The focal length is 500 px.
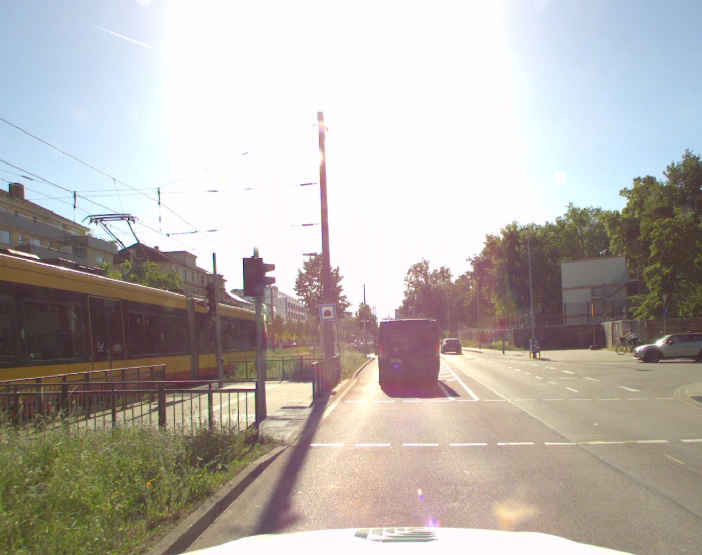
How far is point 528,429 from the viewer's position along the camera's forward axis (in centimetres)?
796

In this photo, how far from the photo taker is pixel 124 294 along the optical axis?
555 inches

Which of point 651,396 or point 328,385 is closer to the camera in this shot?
point 651,396

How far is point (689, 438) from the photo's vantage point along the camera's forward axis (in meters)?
6.89

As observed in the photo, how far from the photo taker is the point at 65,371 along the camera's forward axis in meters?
11.1

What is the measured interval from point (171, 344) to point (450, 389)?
9331 mm

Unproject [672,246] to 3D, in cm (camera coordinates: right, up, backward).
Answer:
(1947, 183, -2914)

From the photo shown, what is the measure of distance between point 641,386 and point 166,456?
13961mm

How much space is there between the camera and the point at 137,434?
6469 mm

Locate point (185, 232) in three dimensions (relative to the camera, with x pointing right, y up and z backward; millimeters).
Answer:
(-5999, 1542, -19352)

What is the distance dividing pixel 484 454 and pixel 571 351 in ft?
116

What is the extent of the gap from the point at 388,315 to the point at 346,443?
914 cm

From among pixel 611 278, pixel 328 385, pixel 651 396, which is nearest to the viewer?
pixel 651 396

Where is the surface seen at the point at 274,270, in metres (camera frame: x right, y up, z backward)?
(-1.50, 0.12, -10.40)

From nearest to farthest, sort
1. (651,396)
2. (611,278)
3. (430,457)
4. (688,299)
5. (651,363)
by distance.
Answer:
1. (430,457)
2. (651,396)
3. (651,363)
4. (688,299)
5. (611,278)

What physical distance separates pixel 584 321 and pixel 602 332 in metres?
7.09

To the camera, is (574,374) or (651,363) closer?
(574,374)

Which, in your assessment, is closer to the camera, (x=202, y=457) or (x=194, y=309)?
(x=202, y=457)

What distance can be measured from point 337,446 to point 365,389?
812cm

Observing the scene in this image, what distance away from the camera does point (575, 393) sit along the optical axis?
41.7 ft

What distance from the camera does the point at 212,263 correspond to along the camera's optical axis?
1747 centimetres

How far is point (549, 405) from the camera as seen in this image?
34.6 ft

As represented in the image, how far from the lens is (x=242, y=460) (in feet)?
19.8
